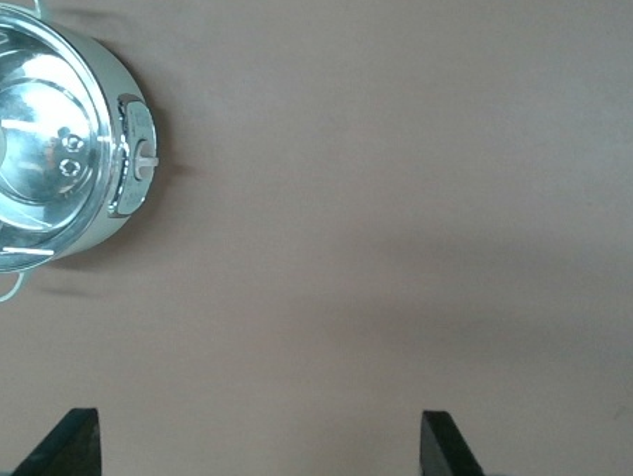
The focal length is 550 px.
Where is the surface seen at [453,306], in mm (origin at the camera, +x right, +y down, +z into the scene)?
(160, 80, 646)

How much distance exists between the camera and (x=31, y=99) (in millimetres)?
549

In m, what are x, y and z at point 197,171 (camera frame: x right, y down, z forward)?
(-0.136, -0.076, 0.617)

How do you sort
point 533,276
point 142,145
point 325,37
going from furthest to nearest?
point 533,276
point 325,37
point 142,145

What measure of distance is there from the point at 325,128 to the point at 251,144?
86 mm

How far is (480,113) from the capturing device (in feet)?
2.004

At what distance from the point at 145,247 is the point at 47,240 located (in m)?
0.138

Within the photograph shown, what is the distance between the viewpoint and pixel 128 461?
674 millimetres

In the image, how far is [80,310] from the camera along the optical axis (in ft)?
2.105

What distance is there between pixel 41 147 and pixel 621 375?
2.329 ft

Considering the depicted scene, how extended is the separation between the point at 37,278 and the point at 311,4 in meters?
0.447

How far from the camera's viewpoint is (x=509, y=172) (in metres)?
0.622

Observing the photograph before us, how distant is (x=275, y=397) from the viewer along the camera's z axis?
662mm

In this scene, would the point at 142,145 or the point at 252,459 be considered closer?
the point at 142,145

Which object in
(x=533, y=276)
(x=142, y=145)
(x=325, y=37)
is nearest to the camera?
(x=142, y=145)

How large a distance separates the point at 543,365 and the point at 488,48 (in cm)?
37.2

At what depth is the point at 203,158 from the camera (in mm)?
615

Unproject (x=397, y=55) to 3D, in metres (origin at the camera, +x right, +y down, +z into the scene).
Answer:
(0.088, -0.200, 0.600)

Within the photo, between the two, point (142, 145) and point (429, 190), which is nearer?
point (142, 145)

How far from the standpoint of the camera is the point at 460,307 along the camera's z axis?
646mm

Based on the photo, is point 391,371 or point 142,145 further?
point 391,371

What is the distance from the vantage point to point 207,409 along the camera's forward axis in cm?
66.4

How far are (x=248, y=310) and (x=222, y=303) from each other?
0.031 m
